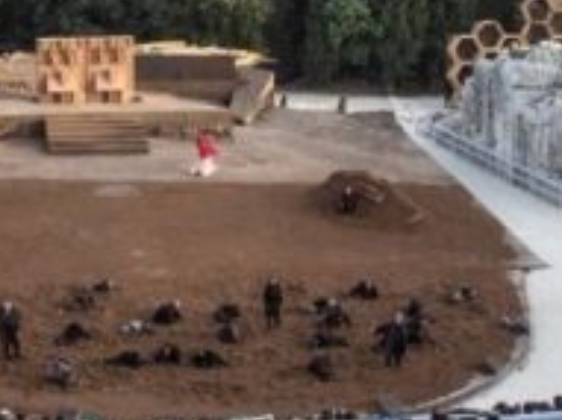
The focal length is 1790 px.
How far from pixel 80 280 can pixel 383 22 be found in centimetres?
2368

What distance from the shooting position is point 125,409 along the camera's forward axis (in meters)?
24.4

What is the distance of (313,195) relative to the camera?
35.7m

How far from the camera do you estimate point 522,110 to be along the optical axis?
39.9 m

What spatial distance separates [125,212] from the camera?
112 ft

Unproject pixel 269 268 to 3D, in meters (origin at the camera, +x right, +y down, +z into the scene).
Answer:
(-0.21, 1.01, 30.83)

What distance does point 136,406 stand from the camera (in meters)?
24.6

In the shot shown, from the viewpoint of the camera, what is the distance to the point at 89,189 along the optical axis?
118ft

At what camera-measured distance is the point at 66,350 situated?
26.7 metres

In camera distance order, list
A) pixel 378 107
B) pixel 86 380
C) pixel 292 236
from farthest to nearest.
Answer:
pixel 378 107, pixel 292 236, pixel 86 380

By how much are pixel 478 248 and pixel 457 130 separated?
438 inches

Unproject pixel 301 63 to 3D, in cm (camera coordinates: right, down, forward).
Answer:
(62, -450, 5473)

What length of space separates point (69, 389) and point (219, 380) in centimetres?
213

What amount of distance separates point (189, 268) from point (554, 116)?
11.2 metres

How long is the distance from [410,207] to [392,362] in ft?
28.3

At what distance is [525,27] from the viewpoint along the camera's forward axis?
1921 inches

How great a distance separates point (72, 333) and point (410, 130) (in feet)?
66.7

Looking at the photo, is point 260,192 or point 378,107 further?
point 378,107

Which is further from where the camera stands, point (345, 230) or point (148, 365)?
point (345, 230)

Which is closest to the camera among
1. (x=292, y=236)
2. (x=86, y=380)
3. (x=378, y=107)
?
(x=86, y=380)

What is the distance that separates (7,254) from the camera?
3137cm

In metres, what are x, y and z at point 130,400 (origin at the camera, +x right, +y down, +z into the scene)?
(-2.09, 2.65, 24.82)

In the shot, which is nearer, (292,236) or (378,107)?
(292,236)
